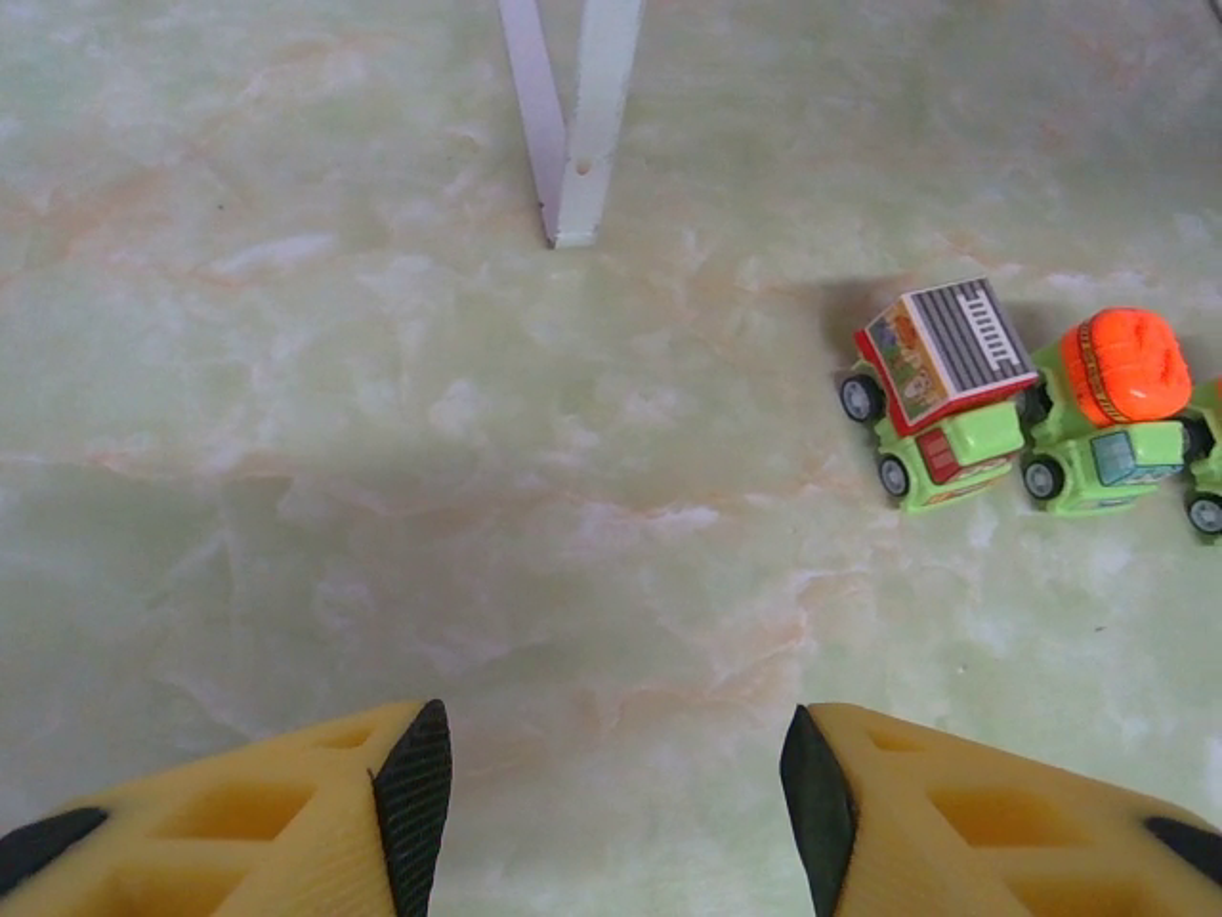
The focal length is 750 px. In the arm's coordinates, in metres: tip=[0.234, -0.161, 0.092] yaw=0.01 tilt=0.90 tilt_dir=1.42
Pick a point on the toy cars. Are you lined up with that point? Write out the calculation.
Toy cars: at (940, 392)
Where the gripper would land, going straight down: (551, 716)
Error right in the picture ≈ 0.083 m
Error up in the picture ≈ 0.070 m
Picture right, in the arm's axes = (cos(yaw), sin(yaw)) = (cos(0.01), sin(0.01)) = (1.000, 0.010)
Picture up, in the arm's axes = (-sin(yaw), cos(yaw)) = (-0.010, 1.000)
Move = error right × picture right + error up × picture up = 0.083 × (1.000, 0.010) + 0.070 × (-0.010, 1.000) = (0.082, 0.071) m
New position = tip + move = (0.234, -0.161) + (0.082, 0.071) = (0.316, -0.090) m
Distance to move = √(0.082² + 0.071²) = 0.108 m
Lined up (within 0.02 m)? 0.108 ≥ 0.02, so no
